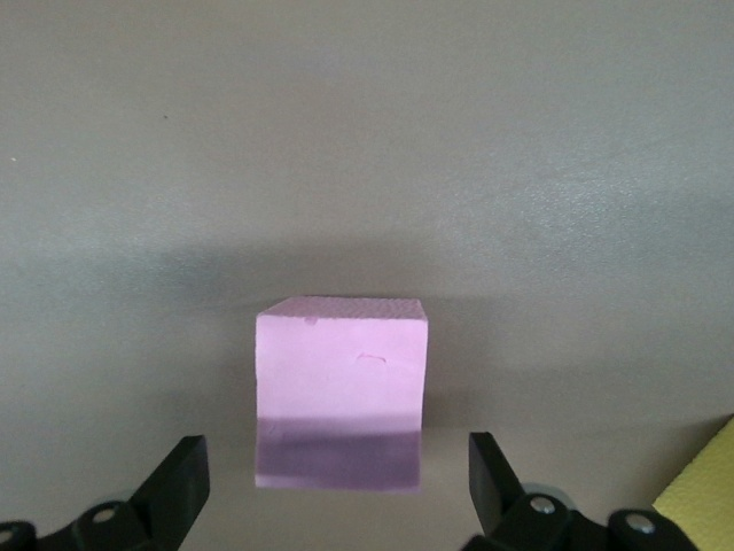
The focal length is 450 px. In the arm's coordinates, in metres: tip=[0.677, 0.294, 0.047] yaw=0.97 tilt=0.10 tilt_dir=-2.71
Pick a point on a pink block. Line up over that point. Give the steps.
Pink block: pixel (341, 379)
Where the gripper would land: (340, 439)
Gap right in the image ~ 0.002 m
Gap up in the image ~ 0.026 m
Image right, in the arm's axes = (cos(yaw), sin(yaw)) = (cos(0.97), sin(0.97)) = (0.565, 0.825)
Image up, in the arm's axes = (-sin(yaw), cos(yaw)) = (-0.825, 0.565)
Move = gap right * image right + gap up * image up = 0.002 * (0.565, 0.825) + 0.026 * (-0.825, 0.565) = (-0.020, 0.016) m
Target = tip + move = (0.677, 0.294) + (-0.020, 0.016) = (0.657, 0.310) m
Length of the move = sqrt((-0.020)**2 + 0.016**2) = 0.026 m
Lined up before moving (within 0.02 m)? 0.026 >= 0.02, so no
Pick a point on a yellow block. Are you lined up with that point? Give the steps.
Yellow block: pixel (700, 494)
Where the gripper would land: (340, 439)
Gap right in the image ~ 0.153 m
Gap up in the image ~ -0.038 m
Image right, in the arm's axes = (cos(yaw), sin(yaw)) = (cos(0.97), sin(0.97)) = (0.565, 0.825)
Image up, in the arm's axes = (-sin(yaw), cos(yaw)) = (-0.825, 0.565)
Move = gap right * image right + gap up * image up = 0.153 * (0.565, 0.825) + (-0.038) * (-0.825, 0.565) = (0.118, 0.105) m
Target = tip + move = (0.677, 0.294) + (0.118, 0.105) = (0.795, 0.399) m
Length of the move = sqrt(0.118**2 + 0.105**2) = 0.158 m
Lined up (within 0.02 m)? 0.158 >= 0.02, so no
